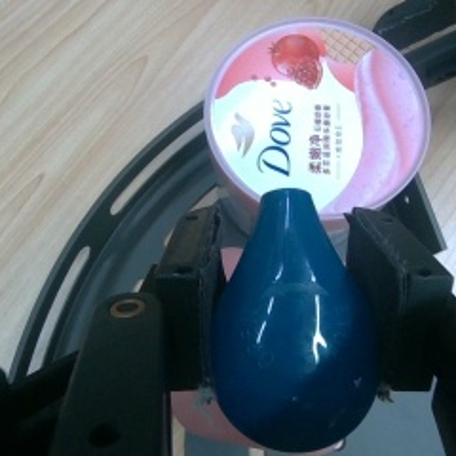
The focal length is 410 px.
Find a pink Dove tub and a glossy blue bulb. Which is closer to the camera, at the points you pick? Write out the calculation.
Pink Dove tub: at (318, 107), depth ≈ 17.5 cm
Glossy blue bulb: at (293, 331), depth ≈ 8.3 cm
Depths: 8.3 < 17.5
Closer to the camera: glossy blue bulb
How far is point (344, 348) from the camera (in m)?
0.083
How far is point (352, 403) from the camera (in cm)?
8.2
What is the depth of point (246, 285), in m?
0.089
